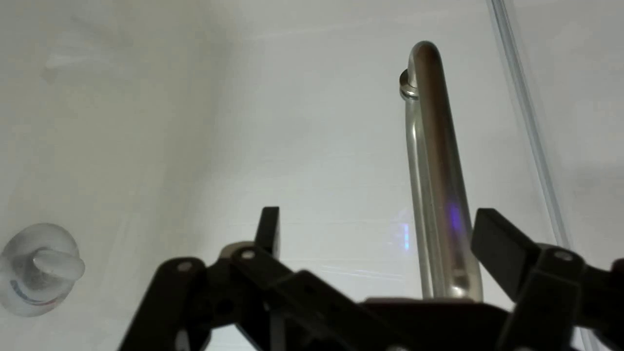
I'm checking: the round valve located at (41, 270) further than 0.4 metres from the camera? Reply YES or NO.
YES

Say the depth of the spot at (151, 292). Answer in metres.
The spot at (151, 292) has a depth from the camera of 0.094 metres.

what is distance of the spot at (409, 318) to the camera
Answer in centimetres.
The camera sees the spot at (409, 318) at a depth of 9.1 centimetres.

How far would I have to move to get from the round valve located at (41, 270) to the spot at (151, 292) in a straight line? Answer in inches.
Measured point to point, the round valve located at (41, 270) and the spot at (151, 292) are 27.3 inches apart.

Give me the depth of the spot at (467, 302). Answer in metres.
The camera is separated from the spot at (467, 302) by 0.095 metres.

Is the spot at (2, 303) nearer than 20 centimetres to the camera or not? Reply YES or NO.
NO

